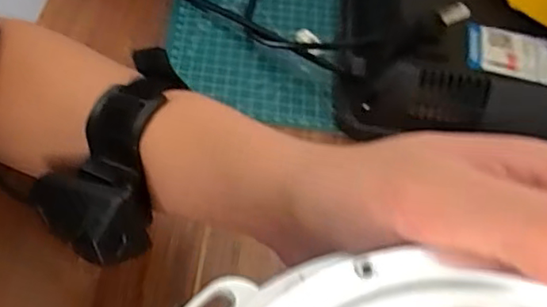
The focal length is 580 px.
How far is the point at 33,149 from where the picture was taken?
30.8cm

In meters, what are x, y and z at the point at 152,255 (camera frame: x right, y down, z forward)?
(-0.079, 0.065, 0.367)

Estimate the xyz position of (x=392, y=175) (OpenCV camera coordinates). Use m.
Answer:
(0.036, 0.007, 0.204)

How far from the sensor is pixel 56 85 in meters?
0.315

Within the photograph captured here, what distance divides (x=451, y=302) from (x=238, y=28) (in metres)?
0.347

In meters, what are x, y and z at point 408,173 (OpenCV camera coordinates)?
(0.041, 0.006, 0.202)

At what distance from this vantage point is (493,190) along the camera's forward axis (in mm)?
188

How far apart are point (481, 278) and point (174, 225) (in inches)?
8.64

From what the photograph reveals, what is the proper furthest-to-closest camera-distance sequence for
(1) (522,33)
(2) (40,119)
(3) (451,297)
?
(1) (522,33)
(2) (40,119)
(3) (451,297)

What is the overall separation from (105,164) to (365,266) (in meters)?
0.154

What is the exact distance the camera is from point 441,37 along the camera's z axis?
42.9 centimetres

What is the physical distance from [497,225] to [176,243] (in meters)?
0.227

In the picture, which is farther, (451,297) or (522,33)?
(522,33)

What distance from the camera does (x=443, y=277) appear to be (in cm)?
18.9

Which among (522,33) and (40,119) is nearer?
(40,119)

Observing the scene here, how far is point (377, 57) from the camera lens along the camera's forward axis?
450mm

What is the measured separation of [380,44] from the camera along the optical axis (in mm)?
441

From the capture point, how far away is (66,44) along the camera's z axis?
1.106 feet

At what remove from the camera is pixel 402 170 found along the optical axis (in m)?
0.204

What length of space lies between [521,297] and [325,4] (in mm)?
387

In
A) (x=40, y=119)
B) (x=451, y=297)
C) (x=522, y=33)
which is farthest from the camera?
(x=522, y=33)
